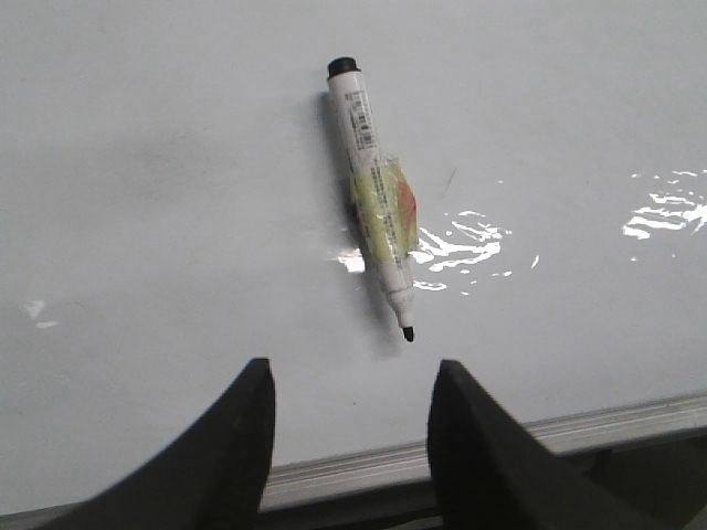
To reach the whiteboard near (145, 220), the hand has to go left.
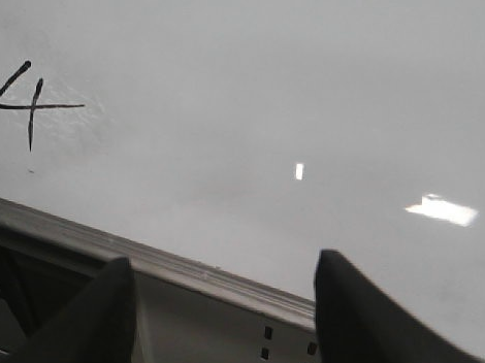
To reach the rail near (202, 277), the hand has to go left.
